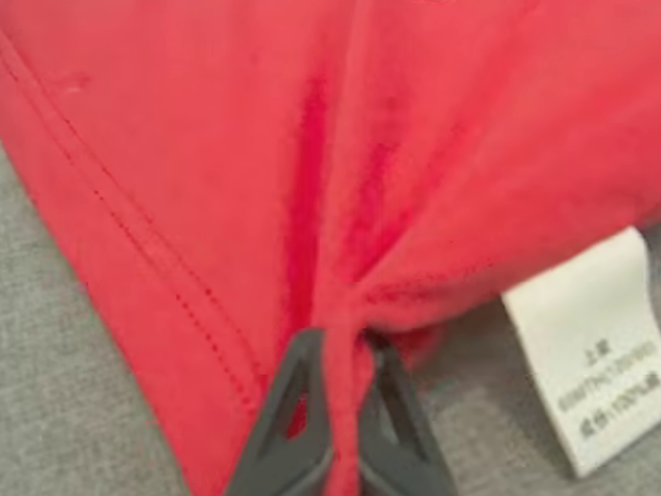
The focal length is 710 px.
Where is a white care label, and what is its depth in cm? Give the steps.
Location: (598, 350)
Endpoints: (570, 262), (637, 439)
Span in pixels = sqrt((637 - 570)**2 + (439 - 262)**2) = 189 px
Physical span ~ 2.9 cm
Depth = focal length * physical span / span in pixels = 710 * 2.9 / 189 = 10.9 cm
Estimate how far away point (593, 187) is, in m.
0.129
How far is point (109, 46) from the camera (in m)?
0.188
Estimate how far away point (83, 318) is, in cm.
13.4
